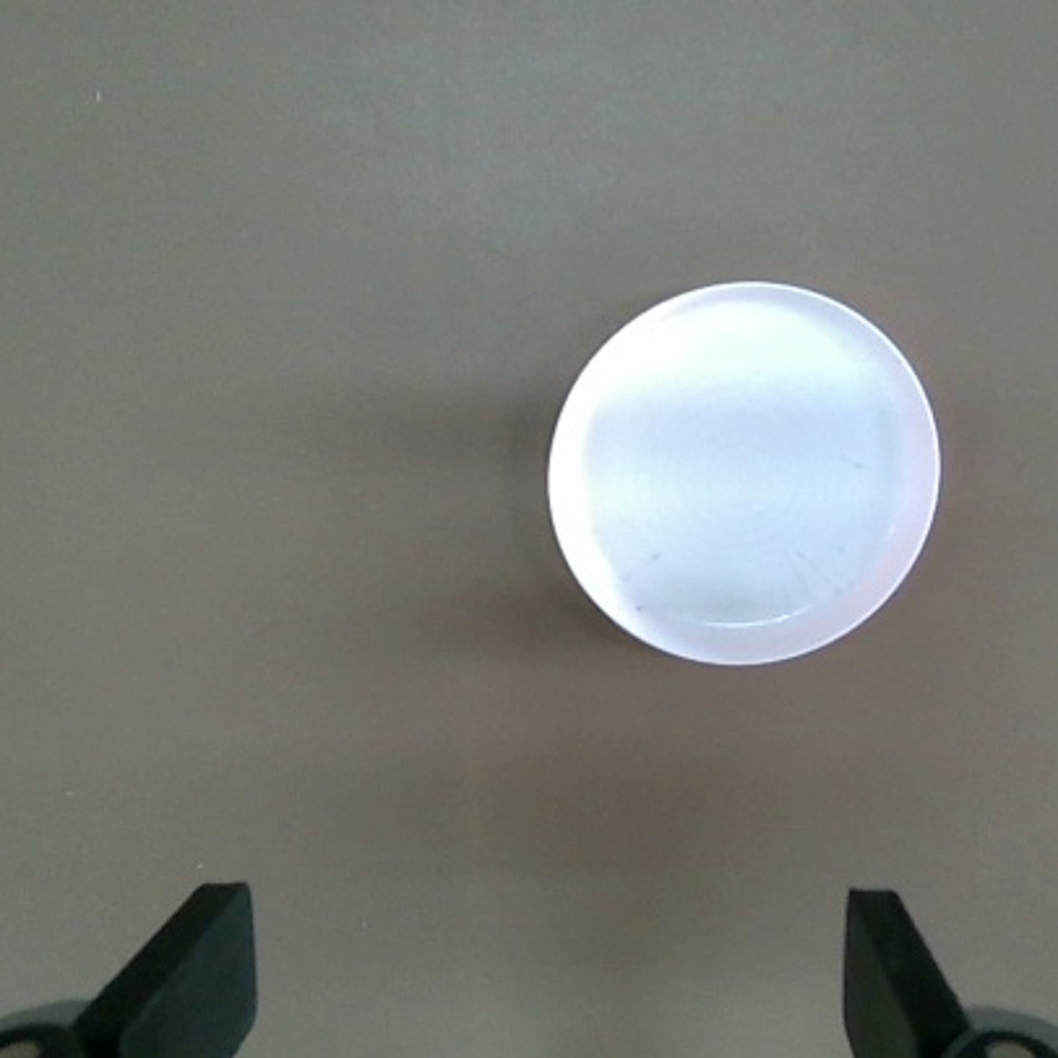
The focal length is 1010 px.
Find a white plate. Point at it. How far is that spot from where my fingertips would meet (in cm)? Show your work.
Where the fingertips would meet: pixel (560, 913), depth ~ 16.4 cm
White plate: pixel (743, 449), depth ~ 48.7 cm
Ahead = object depth - fingertip depth = 48.7 - 16.4 = 32.3 cm
Right of the fingertips ~ 6.7 cm
Down from the fingertips ~ -10.6 cm
Total distance = sqrt(ahead**2 + right**2 + down**2) = sqrt(32.3**2 + 6.7**2 + (-10.6)**2) = 34.6 cm
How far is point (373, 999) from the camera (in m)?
0.577
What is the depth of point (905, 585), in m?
0.511
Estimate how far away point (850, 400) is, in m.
0.479
